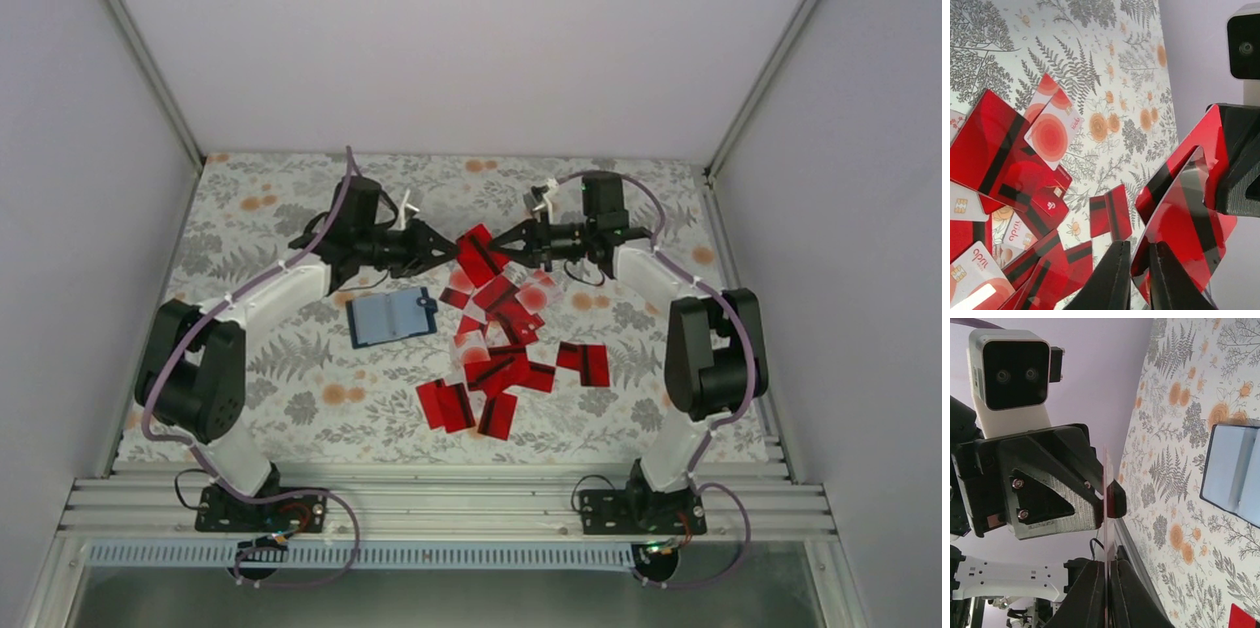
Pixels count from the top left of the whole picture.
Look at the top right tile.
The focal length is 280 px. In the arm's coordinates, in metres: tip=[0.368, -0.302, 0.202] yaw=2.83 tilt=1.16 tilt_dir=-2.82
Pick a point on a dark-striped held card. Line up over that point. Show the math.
Dark-striped held card: pixel (1183, 220)
Going straight down, the gripper lands at: (1140, 255)
Gap right in the image ~ 0.024 m
Gap up in the image ~ 0.010 m
Image right, in the arm's axes = (cos(yaw), sin(yaw)) = (cos(2.83), sin(2.83)) = (-0.952, 0.307)
Image up, in the arm's axes = (-sin(yaw), cos(yaw)) = (-0.307, -0.952)
Move = gap right * image right + gap up * image up = 0.024 * (-0.952, 0.307) + 0.010 * (-0.307, -0.952) = (-0.026, -0.002) m
Goal = tip + move = (0.368, -0.302) + (-0.026, -0.002) = (0.342, -0.304) m
Distance to move = sqrt((-0.026)**2 + (-0.002)**2) = 0.026 m
Lined up to begin with (within 0.02 m)? 0.026 >= 0.02, so no
